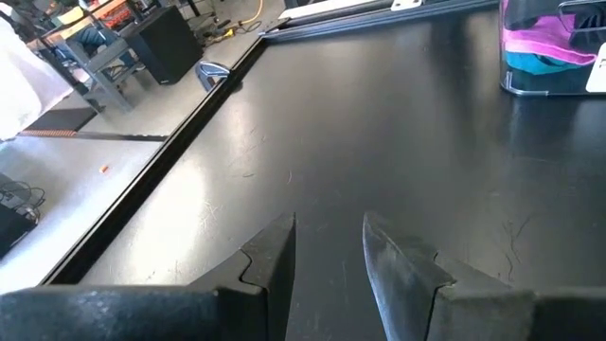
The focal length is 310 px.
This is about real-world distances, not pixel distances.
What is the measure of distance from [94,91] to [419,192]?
4439 mm

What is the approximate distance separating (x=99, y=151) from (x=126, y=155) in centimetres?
49.3

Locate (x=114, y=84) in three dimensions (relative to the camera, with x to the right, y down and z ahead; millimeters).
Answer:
(-2182, -1013, 3471)

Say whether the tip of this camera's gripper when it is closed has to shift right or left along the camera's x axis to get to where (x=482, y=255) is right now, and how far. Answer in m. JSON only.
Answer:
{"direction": "right", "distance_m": 0.124}

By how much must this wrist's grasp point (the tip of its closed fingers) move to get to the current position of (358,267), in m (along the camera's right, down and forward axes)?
(0.035, 0.061, 0.150)

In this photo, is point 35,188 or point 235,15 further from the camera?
point 235,15

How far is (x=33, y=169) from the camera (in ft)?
10.530

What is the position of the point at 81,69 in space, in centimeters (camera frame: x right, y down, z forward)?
(-253.1, -117.7, 343.9)

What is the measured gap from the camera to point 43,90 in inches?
144.76

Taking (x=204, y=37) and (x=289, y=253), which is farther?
(x=204, y=37)

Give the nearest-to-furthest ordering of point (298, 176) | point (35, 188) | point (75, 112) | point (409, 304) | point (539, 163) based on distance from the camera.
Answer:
point (409, 304), point (539, 163), point (298, 176), point (35, 188), point (75, 112)

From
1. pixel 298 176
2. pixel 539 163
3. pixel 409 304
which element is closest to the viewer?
pixel 409 304

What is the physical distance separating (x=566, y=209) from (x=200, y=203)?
37.2 cm

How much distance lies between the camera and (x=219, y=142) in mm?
479

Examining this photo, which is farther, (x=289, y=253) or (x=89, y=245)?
(x=89, y=245)

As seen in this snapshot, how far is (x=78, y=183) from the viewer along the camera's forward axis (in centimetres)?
261.8

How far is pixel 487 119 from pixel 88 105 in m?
4.651

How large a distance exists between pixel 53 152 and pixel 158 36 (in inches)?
67.23

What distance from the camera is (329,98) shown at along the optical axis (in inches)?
17.84

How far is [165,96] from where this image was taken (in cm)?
335.1

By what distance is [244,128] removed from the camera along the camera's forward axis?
478 mm

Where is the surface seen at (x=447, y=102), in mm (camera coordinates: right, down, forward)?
(166, -83, 358)

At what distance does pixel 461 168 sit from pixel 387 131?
0.323 ft

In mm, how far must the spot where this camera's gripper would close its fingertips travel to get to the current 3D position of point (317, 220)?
201

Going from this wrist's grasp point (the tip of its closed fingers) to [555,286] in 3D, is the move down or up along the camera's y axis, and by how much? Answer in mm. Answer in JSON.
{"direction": "down", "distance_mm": 56}

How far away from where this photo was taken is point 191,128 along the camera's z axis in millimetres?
532

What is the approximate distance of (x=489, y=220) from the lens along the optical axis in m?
0.248
